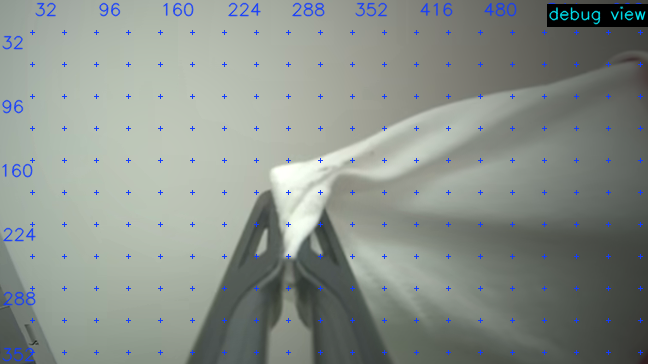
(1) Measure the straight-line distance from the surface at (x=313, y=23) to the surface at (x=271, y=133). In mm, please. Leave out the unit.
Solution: 103
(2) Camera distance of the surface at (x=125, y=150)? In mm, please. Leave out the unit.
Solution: 377
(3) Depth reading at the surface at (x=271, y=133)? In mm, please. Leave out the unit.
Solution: 384
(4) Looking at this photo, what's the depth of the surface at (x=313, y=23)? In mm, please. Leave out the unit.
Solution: 347
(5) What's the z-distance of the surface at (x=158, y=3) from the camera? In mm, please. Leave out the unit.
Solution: 333
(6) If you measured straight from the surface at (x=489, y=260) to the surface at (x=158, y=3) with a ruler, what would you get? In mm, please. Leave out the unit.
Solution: 321
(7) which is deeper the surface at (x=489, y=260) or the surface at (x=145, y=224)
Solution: surface at (x=145, y=224)
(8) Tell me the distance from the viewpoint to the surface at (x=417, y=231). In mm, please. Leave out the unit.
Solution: 140
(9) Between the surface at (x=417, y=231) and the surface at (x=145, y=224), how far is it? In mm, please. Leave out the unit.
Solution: 345
